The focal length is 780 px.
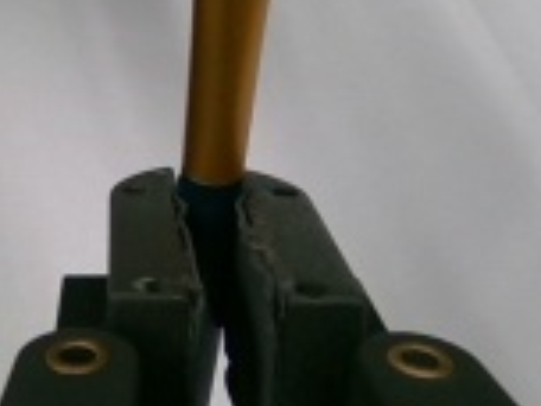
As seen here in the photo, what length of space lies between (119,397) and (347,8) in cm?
23.2

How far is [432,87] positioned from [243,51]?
0.610 feet

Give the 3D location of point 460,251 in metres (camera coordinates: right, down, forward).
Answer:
(0.053, 0.014, 0.238)

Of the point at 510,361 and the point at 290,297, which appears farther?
the point at 510,361

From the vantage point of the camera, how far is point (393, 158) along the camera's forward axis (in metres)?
0.251

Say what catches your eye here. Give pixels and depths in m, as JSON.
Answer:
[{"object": "brush", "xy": [233, 16], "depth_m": 0.083}]

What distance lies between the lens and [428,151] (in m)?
0.252

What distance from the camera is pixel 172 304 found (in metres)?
0.076

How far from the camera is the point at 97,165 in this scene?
9.84 inches

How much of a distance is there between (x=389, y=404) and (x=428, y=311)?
167mm

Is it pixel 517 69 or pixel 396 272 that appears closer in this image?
pixel 396 272

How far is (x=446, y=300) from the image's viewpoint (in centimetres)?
23.1

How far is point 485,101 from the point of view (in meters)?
0.260

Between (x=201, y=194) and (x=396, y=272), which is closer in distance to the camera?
(x=201, y=194)

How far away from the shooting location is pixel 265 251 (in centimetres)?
8.5

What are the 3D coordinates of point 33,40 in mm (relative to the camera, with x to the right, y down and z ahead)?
(-87, -60, 273)

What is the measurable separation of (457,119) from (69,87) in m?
0.129

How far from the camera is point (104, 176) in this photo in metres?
0.248
